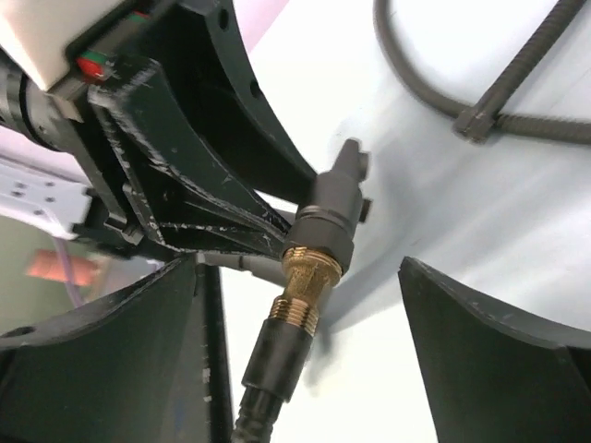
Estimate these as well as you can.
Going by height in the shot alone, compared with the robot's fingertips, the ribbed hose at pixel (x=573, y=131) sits higher.
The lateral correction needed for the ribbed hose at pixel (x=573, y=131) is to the right.
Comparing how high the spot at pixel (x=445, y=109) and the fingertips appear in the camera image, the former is higher.
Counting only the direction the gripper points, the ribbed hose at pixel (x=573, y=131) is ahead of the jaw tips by 0.08 meters.
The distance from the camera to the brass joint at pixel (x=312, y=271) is 0.15 meters.
